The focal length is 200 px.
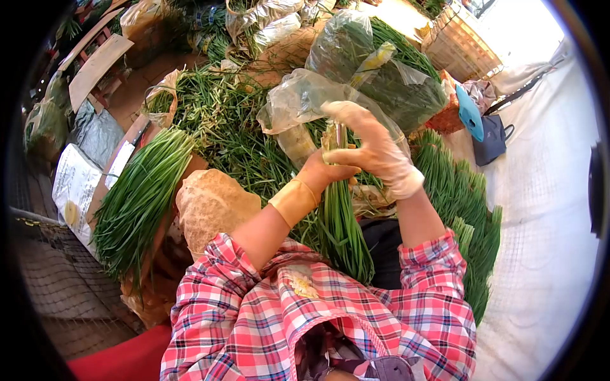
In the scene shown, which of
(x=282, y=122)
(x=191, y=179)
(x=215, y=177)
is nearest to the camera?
(x=191, y=179)

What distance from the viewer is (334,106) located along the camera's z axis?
278 mm

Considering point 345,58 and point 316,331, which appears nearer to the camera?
point 316,331

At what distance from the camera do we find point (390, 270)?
417mm

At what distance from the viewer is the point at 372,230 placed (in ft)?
1.87

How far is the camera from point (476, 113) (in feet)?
2.77

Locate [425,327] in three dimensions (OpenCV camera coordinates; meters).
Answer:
(0.148, 0.173, 0.165)

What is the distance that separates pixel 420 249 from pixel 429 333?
0.427 feet

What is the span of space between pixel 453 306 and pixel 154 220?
25.33 inches

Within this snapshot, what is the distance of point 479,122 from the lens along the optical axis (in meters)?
0.83

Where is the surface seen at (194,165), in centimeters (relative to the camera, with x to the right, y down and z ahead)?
(-30.9, -6.5, 47.0)

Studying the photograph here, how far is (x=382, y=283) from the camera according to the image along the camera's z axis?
42.0 cm

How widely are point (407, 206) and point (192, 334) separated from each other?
318 millimetres

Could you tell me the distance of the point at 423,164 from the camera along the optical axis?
2.651ft

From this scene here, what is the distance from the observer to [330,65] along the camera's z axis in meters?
0.62

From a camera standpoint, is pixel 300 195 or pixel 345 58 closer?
pixel 300 195

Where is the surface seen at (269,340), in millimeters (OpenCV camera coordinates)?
(-39, 158, 157)

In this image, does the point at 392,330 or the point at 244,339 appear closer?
the point at 244,339

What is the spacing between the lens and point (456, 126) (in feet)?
3.37

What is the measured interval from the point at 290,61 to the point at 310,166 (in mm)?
926

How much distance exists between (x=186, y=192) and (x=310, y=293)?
30.8 cm

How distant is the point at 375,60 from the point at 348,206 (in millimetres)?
523

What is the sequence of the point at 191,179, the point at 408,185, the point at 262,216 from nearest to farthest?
the point at 408,185 → the point at 262,216 → the point at 191,179
